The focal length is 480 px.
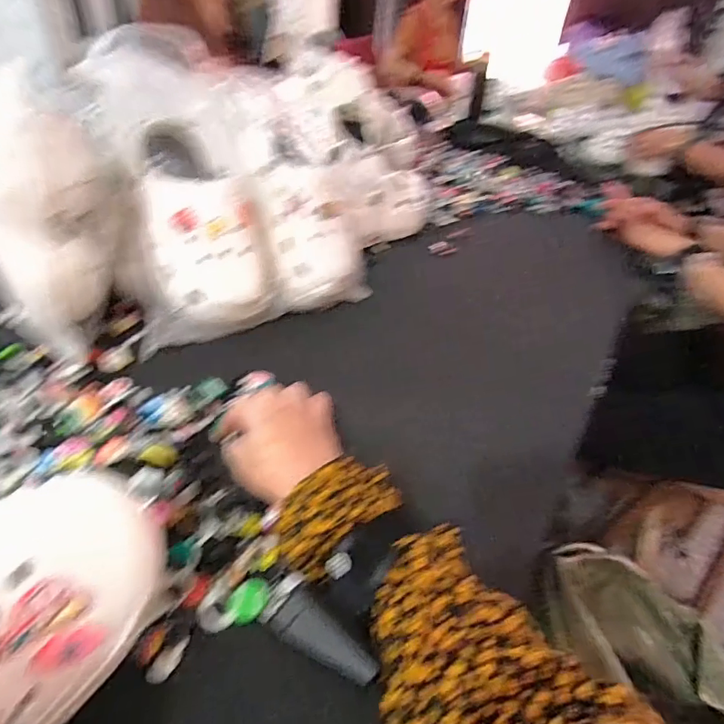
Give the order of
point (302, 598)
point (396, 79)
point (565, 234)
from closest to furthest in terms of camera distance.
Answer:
point (302, 598) → point (565, 234) → point (396, 79)

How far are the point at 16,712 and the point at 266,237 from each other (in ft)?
1.538

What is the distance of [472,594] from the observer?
0.929 ft

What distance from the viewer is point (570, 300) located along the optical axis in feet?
3.863

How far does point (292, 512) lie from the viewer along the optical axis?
0.313 meters

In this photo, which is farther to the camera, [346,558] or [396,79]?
[396,79]

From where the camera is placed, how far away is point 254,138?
0.581 metres

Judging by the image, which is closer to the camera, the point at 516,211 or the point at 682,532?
the point at 516,211

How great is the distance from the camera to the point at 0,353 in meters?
0.494

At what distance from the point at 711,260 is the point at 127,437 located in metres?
0.852

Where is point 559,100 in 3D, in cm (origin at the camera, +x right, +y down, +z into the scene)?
(87.0, -115.5, 210.8)

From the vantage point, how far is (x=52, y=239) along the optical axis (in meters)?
0.436

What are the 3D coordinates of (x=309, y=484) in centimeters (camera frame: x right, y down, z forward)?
(-3.5, 8.2, 32.0)

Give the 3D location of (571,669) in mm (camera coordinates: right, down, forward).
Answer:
(112, 165, 257)

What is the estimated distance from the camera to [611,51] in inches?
84.79

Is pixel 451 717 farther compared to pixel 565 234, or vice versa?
pixel 565 234

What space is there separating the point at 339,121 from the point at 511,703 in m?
0.872

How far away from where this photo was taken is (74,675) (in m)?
0.232

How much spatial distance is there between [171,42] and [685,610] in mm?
1229

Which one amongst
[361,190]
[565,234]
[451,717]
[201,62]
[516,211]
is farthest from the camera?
[565,234]

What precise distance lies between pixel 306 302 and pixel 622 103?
209.6 centimetres

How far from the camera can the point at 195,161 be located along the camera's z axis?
21.41 inches

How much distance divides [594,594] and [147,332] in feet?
3.108
